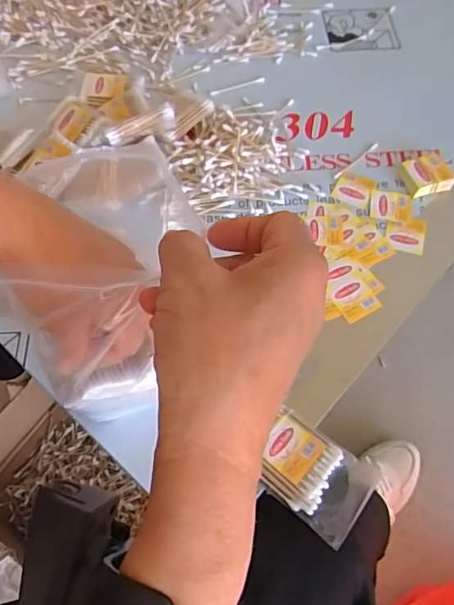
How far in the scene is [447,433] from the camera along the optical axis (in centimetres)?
92.4

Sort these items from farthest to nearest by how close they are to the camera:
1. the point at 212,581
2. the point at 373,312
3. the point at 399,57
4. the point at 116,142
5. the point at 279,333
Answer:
1. the point at 399,57
2. the point at 116,142
3. the point at 373,312
4. the point at 279,333
5. the point at 212,581

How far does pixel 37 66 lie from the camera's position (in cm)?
63.6

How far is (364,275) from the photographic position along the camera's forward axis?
1.607 ft

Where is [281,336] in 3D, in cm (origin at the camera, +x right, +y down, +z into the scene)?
(2.0, 1.3, 18.3)

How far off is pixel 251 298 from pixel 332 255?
33.9 cm

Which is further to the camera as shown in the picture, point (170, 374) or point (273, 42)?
point (273, 42)

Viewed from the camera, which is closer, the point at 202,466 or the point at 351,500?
the point at 202,466

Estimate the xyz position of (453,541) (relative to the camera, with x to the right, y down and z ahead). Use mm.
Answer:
(358, 378, 778)

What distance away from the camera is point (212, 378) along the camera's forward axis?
0.170 metres

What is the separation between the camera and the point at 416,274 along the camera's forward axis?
0.490 metres

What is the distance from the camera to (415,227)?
0.517 meters

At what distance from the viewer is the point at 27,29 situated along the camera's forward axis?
659mm

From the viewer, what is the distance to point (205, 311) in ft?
0.582

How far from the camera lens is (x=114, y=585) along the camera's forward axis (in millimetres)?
158

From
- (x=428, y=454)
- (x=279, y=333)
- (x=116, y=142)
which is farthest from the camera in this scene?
(x=428, y=454)

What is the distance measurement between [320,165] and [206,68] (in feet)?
0.687

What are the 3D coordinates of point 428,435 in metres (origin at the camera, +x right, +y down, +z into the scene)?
(0.373, 0.246, 0.916)

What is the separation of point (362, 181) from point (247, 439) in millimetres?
438

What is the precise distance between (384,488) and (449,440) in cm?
24.1

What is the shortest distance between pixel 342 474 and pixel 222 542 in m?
0.254

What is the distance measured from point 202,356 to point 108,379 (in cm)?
19.4

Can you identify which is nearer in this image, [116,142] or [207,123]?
[116,142]
